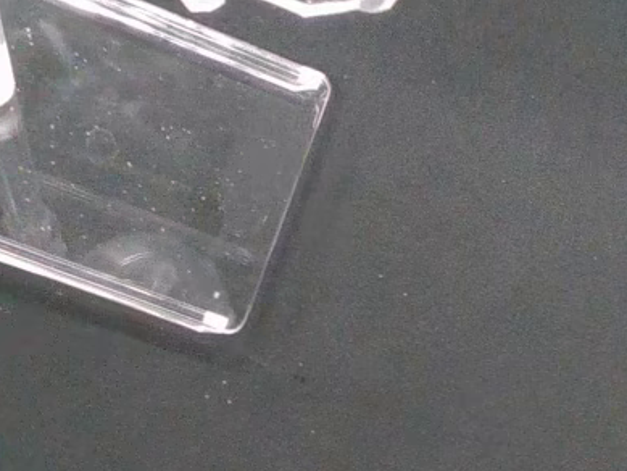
the point at (221,41) → the point at (263,452) length (centimetres) = 13.8
the point at (389,139) → the point at (523,79) length (centimetres) = 5.8
the point at (265,270) → the point at (461,439) length (centimetres) = 8.2
distance camera to the point at (263,452) (centimetres) = 29.8
sensor-to-point at (265,270) distance (centimetres) = 31.5
the point at (487,166) depth (from camera) (centimetres) = 34.1
depth reading for the point at (461,439) (centimetres) = 31.0
